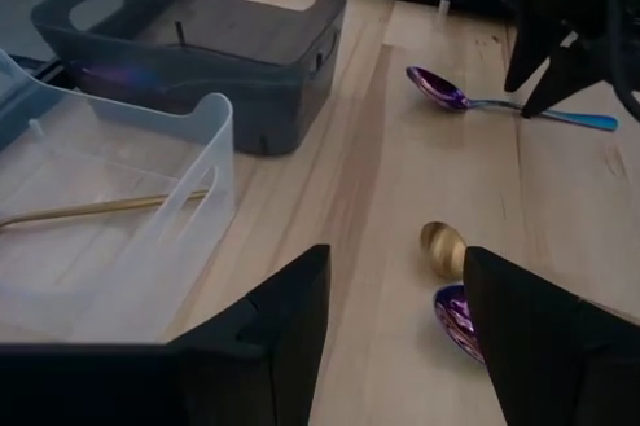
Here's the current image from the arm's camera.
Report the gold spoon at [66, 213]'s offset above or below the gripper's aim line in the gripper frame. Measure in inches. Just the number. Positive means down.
1.8
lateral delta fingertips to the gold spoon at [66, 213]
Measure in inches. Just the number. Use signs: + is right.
-8.0
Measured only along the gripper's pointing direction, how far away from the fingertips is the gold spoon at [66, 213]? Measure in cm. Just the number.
14.9
